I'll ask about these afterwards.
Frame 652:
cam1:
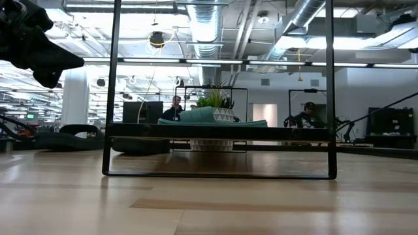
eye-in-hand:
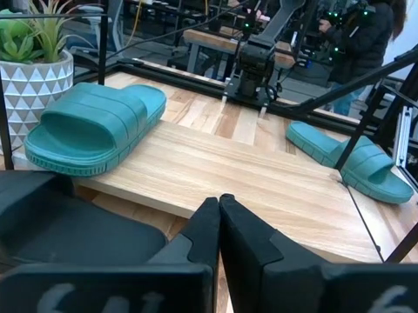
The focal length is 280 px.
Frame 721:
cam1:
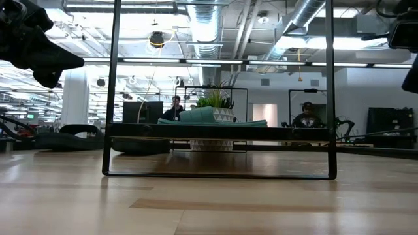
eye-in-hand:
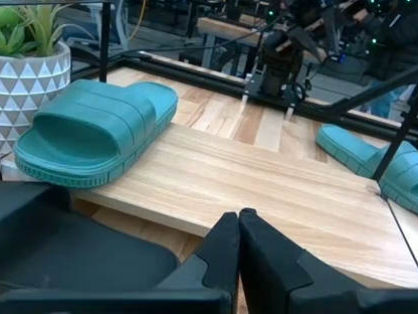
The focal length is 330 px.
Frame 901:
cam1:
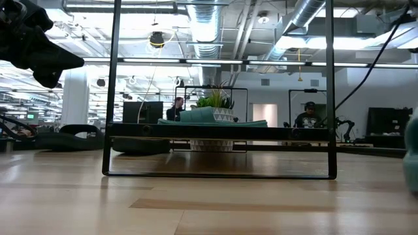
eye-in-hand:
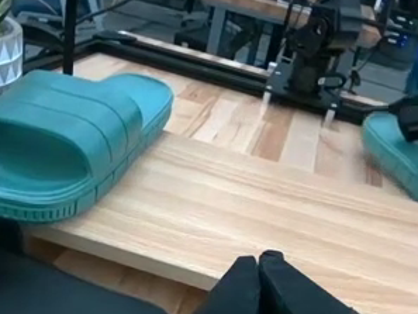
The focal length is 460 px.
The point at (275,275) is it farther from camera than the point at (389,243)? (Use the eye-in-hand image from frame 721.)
No.

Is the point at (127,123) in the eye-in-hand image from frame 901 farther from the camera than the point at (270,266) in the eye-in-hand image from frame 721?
Yes.

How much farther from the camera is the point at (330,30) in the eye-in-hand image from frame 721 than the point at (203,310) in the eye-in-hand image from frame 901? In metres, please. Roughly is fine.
0.51 metres.

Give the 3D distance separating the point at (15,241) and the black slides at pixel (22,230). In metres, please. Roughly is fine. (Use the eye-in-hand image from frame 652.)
Approx. 0.01 metres.

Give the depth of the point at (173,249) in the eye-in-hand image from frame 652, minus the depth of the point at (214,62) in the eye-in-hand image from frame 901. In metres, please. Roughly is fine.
-0.80 metres.

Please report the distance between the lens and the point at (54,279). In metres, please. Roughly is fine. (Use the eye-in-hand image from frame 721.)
Approx. 0.23 metres.

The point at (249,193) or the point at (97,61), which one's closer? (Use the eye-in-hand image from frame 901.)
The point at (249,193).

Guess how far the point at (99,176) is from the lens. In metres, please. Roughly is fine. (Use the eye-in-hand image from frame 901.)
Approx. 0.31 metres.

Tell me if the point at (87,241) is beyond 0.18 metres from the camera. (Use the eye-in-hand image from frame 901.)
Yes.

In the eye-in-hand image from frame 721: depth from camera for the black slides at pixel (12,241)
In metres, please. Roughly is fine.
Approx. 0.23 metres.

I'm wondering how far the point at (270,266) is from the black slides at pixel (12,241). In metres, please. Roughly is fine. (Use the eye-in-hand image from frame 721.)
Approx. 0.23 metres.

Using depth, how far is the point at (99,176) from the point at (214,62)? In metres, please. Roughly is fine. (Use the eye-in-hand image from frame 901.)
Approx. 0.59 metres.

